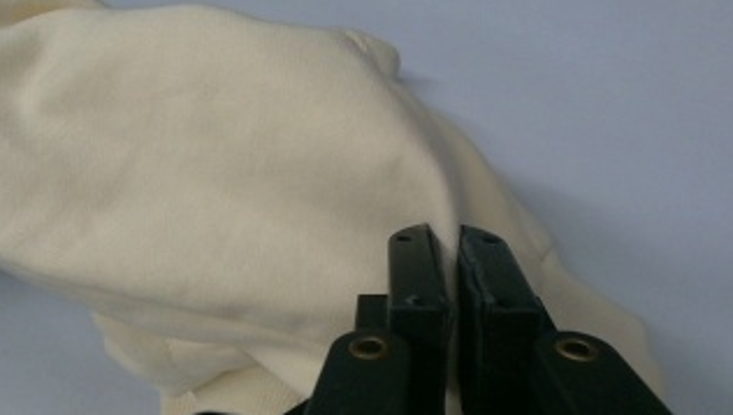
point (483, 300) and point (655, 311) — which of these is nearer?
point (483, 300)

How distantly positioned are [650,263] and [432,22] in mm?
171

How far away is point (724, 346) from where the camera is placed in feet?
0.469

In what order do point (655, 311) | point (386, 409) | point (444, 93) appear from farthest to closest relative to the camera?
point (444, 93) > point (655, 311) > point (386, 409)

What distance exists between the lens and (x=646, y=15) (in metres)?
0.232

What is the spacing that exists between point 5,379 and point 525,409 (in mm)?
228

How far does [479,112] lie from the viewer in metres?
0.227

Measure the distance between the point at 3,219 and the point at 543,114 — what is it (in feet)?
0.633

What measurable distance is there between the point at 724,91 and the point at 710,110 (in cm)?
1.2

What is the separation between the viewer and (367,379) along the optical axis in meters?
0.065

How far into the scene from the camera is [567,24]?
0.243m

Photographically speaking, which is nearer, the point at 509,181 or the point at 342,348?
the point at 342,348

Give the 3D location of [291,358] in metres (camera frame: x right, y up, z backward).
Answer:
(-0.020, -0.041, -0.136)

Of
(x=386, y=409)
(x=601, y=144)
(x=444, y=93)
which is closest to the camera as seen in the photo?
(x=386, y=409)

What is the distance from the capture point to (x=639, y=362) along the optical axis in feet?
0.475

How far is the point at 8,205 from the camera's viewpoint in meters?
0.133

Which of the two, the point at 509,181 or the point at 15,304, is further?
the point at 15,304

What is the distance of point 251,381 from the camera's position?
0.167 meters

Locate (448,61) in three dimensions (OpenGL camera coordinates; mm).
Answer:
(41, 72, -252)

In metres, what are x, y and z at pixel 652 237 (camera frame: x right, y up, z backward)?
(0.100, -0.010, -0.170)

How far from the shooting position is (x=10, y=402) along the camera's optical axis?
0.206 meters

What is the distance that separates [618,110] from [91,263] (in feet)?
0.645

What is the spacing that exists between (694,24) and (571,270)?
0.138 metres
